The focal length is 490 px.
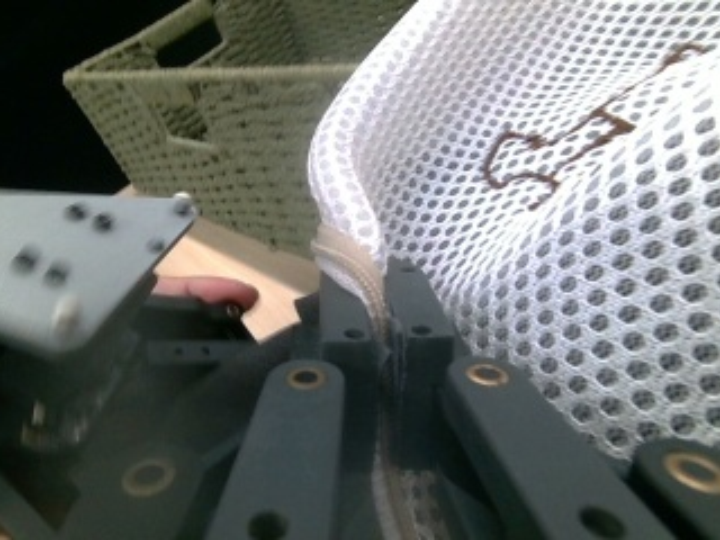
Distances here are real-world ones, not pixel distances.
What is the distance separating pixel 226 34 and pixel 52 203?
0.458 metres

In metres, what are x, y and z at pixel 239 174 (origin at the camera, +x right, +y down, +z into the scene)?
(-0.074, -0.059, 0.296)

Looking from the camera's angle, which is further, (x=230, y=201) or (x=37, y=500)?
(x=230, y=201)

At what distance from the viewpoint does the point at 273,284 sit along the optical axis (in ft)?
0.978

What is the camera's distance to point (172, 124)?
332 mm

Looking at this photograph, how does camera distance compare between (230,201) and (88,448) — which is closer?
(88,448)

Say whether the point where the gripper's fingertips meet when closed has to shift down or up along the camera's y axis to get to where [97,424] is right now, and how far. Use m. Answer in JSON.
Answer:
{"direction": "down", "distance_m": 0.039}

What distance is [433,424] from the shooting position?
8.3 cm

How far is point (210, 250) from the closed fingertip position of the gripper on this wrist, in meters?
0.264

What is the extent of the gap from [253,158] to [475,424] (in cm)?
23.7

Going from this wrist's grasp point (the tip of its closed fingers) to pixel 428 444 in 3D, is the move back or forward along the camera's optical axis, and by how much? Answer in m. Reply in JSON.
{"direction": "back", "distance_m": 0.028}

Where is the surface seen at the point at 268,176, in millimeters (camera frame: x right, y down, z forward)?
(-51, -52, 271)

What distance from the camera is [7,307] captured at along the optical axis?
0.093 metres

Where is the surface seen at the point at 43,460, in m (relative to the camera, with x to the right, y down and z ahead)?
(-0.085, 0.052, 0.126)

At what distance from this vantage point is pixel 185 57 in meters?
0.493

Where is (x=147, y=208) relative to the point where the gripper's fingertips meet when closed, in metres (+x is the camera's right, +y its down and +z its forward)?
(-0.059, -0.023, 0.016)

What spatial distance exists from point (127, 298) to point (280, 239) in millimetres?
204

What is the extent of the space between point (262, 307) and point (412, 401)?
0.702 feet

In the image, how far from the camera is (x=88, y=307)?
102 millimetres

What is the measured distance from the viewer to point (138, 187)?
0.465 metres

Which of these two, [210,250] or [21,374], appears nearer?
[21,374]

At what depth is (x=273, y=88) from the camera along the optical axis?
0.709 feet

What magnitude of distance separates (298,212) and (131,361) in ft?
0.453

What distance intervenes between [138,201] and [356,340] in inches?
3.30

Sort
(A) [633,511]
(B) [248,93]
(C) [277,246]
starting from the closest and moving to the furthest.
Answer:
(A) [633,511] < (B) [248,93] < (C) [277,246]

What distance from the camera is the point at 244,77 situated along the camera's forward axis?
0.225m

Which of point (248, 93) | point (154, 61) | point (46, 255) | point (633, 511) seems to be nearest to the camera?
point (633, 511)
